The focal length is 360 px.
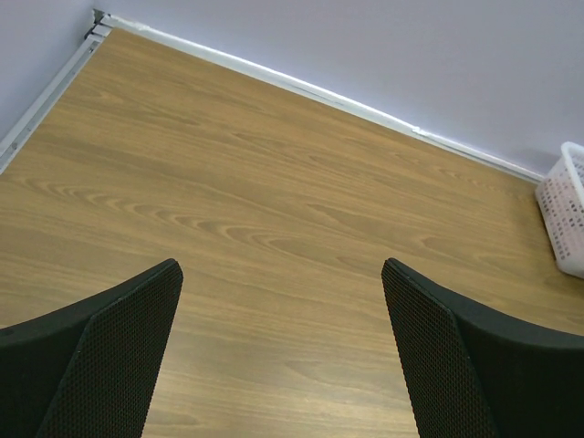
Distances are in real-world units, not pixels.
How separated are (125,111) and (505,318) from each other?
523mm

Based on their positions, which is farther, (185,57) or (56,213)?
(185,57)

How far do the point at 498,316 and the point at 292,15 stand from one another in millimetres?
592

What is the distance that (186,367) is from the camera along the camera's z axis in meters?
0.356

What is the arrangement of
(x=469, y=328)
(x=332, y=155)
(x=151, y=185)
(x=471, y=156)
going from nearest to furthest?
1. (x=469, y=328)
2. (x=151, y=185)
3. (x=332, y=155)
4. (x=471, y=156)

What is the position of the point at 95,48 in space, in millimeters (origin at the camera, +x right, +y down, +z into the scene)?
(-307, -270, 544)

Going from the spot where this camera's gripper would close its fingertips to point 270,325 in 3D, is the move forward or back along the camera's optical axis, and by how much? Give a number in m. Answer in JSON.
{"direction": "forward", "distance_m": 0.256}

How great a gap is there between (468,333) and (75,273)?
39.2 cm

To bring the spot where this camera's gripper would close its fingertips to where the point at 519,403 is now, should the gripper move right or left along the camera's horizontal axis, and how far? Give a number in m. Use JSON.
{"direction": "right", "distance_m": 0.044}

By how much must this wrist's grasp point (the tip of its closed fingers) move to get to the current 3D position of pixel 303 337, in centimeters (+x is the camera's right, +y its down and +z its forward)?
(1.6, 11.4, 26.2)

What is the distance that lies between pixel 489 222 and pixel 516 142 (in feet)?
0.708

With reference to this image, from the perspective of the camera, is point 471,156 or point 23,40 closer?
point 23,40

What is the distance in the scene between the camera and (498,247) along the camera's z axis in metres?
0.603

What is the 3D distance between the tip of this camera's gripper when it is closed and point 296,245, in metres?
0.321

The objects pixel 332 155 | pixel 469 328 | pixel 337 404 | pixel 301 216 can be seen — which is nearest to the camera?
pixel 469 328

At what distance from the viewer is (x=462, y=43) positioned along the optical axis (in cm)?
56.7

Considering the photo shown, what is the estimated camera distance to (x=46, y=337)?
2.80 inches

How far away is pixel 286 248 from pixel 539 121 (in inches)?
22.49

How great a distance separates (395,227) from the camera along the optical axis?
0.545 m

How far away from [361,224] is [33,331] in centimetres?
47.8

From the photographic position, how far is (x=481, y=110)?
0.669m

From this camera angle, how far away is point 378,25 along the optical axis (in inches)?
21.93

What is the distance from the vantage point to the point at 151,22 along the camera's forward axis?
591 millimetres

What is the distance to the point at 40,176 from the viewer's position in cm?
40.4

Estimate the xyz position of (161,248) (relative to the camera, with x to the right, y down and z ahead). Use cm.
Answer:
(-15.2, 2.8, 40.8)

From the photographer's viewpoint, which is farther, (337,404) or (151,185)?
(151,185)

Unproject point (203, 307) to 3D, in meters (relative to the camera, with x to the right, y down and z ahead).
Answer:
(-0.100, 0.092, 0.391)
